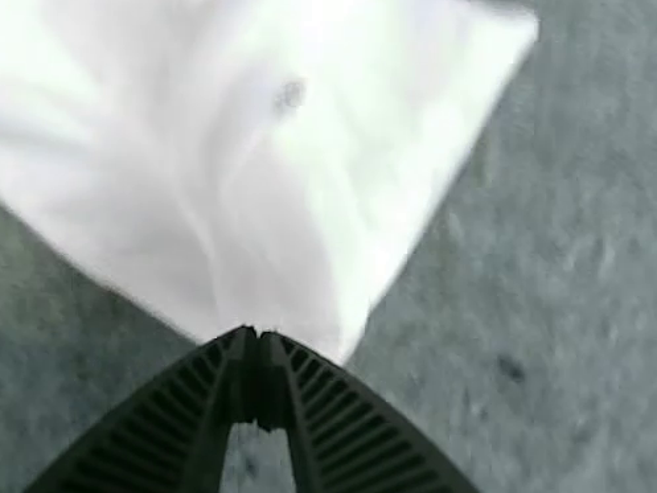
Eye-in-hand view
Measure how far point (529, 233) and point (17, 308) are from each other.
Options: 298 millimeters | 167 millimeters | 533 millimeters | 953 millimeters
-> 167 millimeters
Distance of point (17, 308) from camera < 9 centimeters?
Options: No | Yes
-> No
